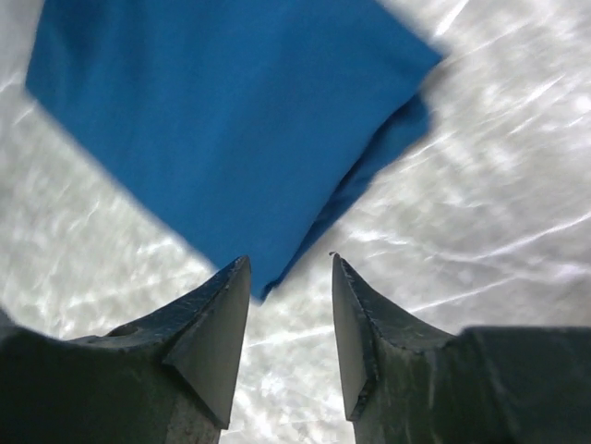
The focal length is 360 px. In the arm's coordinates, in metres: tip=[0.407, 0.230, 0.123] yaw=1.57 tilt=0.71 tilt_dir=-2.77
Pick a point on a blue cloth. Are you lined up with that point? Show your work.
Blue cloth: pixel (245, 117)
Going straight down, the gripper lands at: (342, 215)
Gap right in the image ~ -0.068 m
Gap up in the image ~ 0.064 m
Image right, in the arm's axes = (cos(yaw), sin(yaw)) = (cos(1.57), sin(1.57)) = (0.001, 1.000)
Image up, in the arm's axes = (-sin(yaw), cos(yaw)) = (-1.000, 0.001)
Move = gap right * image right + gap up * image up = -0.068 * (0.001, 1.000) + 0.064 * (-1.000, 0.001) = (-0.064, -0.068) m
Target = tip + move = (0.407, 0.230) + (-0.064, -0.068) = (0.343, 0.162) m
Distance to move = sqrt((-0.064)**2 + (-0.068)**2) = 0.093 m
Lined up (within 0.02 m)? 0.093 >= 0.02, so no
